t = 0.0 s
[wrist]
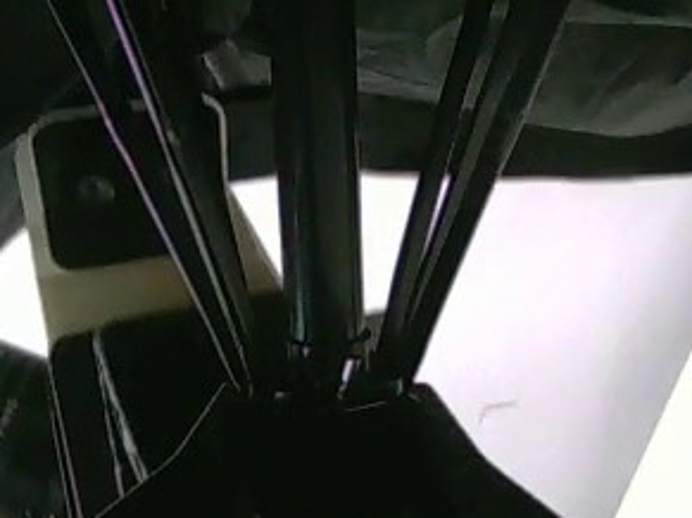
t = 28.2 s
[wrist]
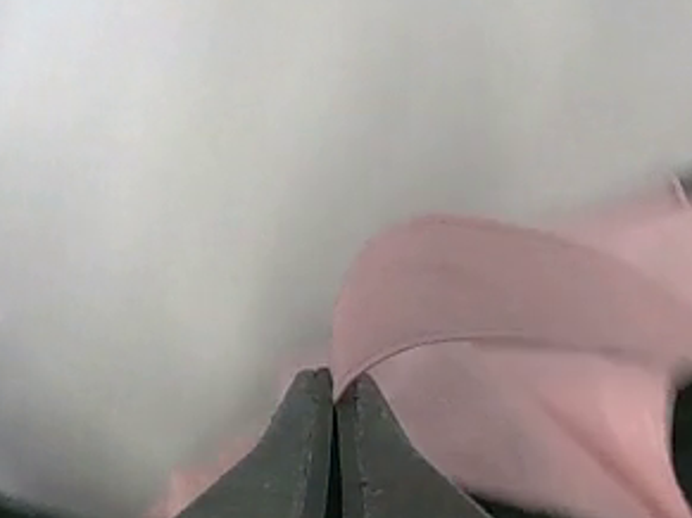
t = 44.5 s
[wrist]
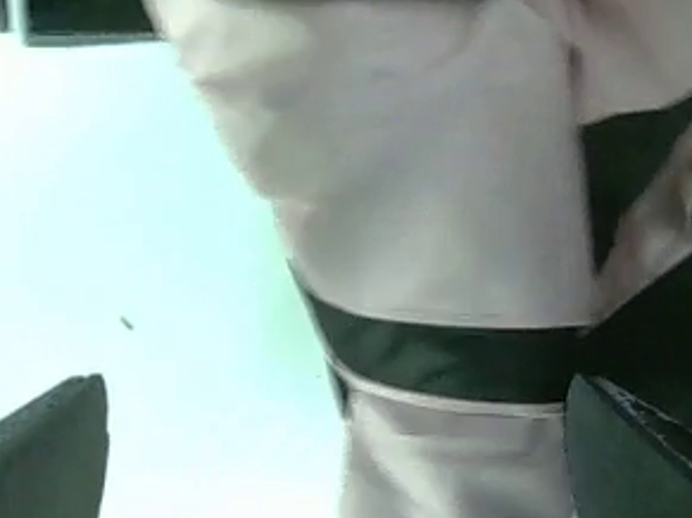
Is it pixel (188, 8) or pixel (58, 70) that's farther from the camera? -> Pixel (58, 70) is further away.
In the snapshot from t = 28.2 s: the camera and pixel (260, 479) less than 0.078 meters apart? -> No.
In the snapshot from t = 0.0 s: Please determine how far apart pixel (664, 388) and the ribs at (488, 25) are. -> It comes to 0.756 meters.
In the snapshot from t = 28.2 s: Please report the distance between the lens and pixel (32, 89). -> Estimated at 0.477 meters.
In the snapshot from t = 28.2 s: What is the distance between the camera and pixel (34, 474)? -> Depth: 0.407 meters.
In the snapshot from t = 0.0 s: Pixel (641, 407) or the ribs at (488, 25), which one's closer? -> The ribs at (488, 25) sits closer.
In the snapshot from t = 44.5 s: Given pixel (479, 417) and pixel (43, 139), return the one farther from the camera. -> It's pixel (43, 139).
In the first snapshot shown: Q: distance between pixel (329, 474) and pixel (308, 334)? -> Estimated: 0.020 meters.
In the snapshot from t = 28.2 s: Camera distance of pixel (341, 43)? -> 0.434 meters from the camera.
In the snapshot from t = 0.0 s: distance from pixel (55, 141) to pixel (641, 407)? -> Looks like 0.711 meters.
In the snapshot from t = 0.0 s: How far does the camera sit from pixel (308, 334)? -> 0.127 meters.
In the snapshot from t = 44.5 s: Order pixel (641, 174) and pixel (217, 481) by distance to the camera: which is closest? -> Pretty sure it's pixel (641, 174).
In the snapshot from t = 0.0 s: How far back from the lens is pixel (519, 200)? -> 0.787 meters.
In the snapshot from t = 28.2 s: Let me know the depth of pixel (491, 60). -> About 0.411 meters.
